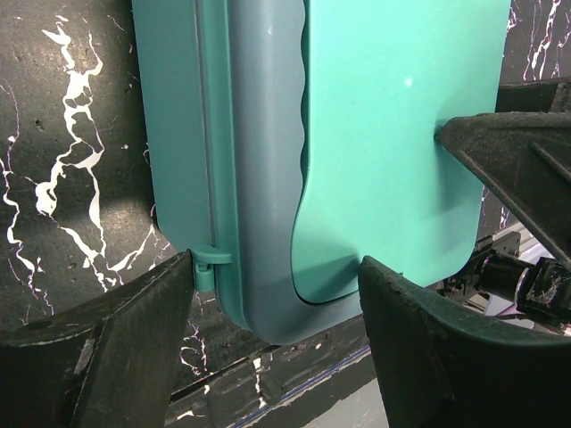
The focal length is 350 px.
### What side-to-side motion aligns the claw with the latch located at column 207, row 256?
left 0.025 metres

